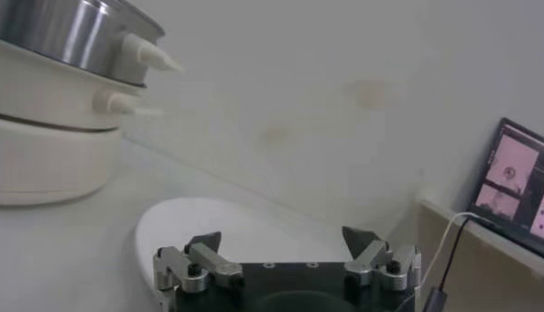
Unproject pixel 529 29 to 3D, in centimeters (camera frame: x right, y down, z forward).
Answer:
(58.9, -28.8, 69.7)

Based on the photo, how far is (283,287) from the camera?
0.463 ft

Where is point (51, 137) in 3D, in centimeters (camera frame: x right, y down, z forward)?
(-20.7, -1.7, 27.9)

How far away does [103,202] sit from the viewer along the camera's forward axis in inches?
14.76

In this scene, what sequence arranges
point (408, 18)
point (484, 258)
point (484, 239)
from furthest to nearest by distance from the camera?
point (484, 258)
point (408, 18)
point (484, 239)

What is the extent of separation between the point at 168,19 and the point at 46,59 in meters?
0.457

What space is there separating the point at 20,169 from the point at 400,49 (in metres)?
0.706

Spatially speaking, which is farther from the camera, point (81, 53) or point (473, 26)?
point (473, 26)

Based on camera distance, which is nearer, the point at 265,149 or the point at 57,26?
the point at 57,26

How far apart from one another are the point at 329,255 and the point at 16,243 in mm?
435

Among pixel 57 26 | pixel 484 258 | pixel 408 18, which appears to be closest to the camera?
pixel 57 26

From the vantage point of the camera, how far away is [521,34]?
698mm

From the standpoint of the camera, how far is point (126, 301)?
23.9 cm

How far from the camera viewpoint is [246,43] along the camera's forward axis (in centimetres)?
65.7

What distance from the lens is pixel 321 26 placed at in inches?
25.95

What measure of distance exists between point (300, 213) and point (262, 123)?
23.1cm

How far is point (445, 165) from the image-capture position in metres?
0.733

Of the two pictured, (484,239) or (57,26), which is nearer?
(57,26)

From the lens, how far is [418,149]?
0.722 m

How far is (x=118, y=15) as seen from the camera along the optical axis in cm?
28.8

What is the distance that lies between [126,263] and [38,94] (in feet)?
0.556

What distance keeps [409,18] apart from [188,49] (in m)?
0.489

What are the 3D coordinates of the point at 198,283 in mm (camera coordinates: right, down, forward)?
(-35, 60, 140)
